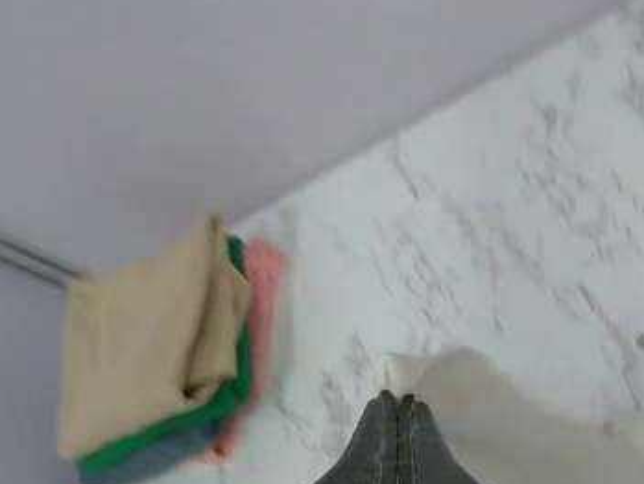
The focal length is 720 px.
> In this picture, how far from the camera is the surface at (x=275, y=466)?
(1) 31.6 centimeters (2) 295.7 centimeters (3) 140.3 centimeters (4) 66.6 centimeters
(4)
> Could you figure out which of the surface at (x=28, y=464) and the surface at (x=434, y=12) is farther away?
(1) the surface at (x=434, y=12) (2) the surface at (x=28, y=464)
(2)
> Estimate the distance between the camera and the surface at (x=552, y=272).
(1) 85.4 centimeters (2) 54.2 centimeters
(2)
> Checking: how far is the surface at (x=434, y=12) from the surface at (x=54, y=438)?
(1) 69.1 centimeters (2) 10.3 centimeters (3) 19.4 centimeters (4) 36.6 centimeters
(1)
